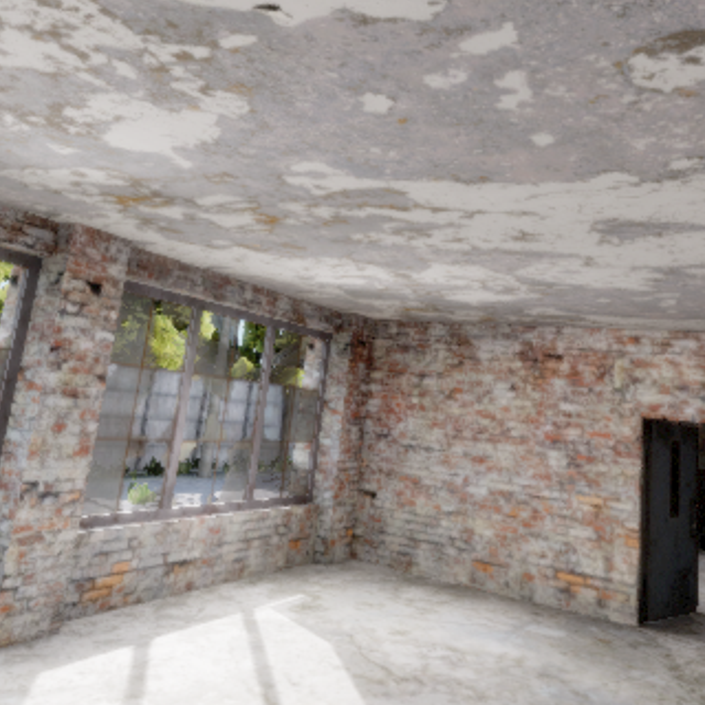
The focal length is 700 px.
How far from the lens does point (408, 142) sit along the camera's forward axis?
3.15 m

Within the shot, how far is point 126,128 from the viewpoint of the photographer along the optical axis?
11.1 feet

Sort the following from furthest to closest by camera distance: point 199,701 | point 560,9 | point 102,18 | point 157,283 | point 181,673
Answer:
point 157,283
point 181,673
point 199,701
point 102,18
point 560,9

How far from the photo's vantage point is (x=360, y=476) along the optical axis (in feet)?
32.6

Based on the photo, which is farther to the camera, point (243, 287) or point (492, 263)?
point (243, 287)

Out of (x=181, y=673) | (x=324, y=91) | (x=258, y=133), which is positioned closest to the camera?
(x=324, y=91)

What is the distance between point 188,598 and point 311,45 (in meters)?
6.22

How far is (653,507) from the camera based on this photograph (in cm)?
835

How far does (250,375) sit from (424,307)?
31450 mm

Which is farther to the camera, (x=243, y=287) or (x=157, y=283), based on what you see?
(x=243, y=287)

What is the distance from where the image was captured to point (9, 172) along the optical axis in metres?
4.45

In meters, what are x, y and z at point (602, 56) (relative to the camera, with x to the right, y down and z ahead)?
(0.83, -0.98, 2.18)

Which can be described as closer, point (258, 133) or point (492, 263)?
point (258, 133)

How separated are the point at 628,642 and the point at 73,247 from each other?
21.1ft

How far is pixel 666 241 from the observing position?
14.2 ft

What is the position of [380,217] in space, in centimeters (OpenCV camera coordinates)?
(18, -91, 451)

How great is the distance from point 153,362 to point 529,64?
35169 millimetres

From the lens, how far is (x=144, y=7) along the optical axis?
222cm

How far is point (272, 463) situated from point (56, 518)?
26956 millimetres

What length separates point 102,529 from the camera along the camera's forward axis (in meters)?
6.55

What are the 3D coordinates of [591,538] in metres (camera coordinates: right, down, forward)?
(2.73, 2.04, 8.33)

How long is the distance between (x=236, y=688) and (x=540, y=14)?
489 centimetres

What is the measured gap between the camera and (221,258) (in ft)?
21.8
